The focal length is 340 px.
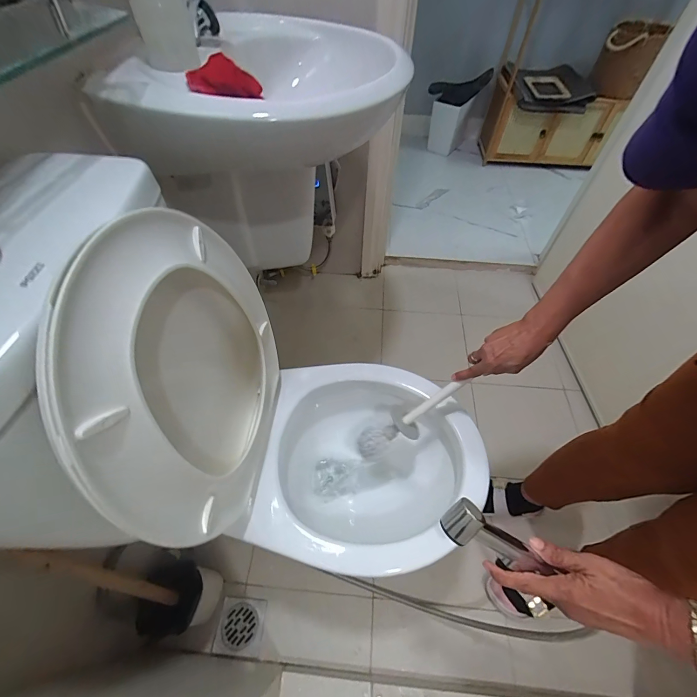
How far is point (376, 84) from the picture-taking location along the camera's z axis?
485 mm

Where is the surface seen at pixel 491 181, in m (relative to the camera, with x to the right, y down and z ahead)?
(0.761, -0.885, 1.782)

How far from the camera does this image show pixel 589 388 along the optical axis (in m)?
0.870

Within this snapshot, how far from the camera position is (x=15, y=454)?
285mm

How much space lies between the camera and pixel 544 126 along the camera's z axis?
5.333ft

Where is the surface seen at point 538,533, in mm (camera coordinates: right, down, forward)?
(489, 474, 862)

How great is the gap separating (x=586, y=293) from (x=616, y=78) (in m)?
1.735

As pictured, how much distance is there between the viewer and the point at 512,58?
4.890ft

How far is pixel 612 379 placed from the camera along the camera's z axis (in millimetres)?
844

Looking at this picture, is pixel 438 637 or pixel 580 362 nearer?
pixel 438 637

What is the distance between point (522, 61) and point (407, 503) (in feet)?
6.202

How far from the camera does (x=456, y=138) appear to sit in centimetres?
191.5

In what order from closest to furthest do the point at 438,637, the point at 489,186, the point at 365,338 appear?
1. the point at 438,637
2. the point at 365,338
3. the point at 489,186

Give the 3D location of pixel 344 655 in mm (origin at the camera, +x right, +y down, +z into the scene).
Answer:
(-10, 659, 721)

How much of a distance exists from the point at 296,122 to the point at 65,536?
52.4 centimetres

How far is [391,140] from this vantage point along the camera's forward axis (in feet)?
3.185

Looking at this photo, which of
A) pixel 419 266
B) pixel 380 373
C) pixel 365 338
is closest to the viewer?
pixel 380 373

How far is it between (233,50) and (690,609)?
0.977 m

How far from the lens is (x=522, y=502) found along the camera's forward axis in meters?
0.822

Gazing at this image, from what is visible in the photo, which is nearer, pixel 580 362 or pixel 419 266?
pixel 580 362

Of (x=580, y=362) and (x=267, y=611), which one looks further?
(x=580, y=362)

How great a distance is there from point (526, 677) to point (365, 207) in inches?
51.31

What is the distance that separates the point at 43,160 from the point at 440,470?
2.501ft
